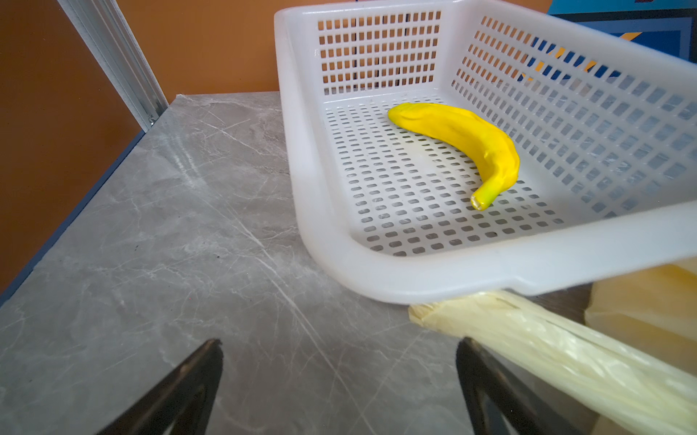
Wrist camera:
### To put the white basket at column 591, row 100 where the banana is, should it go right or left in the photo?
Left.

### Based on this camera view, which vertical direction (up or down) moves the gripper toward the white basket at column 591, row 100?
Up.

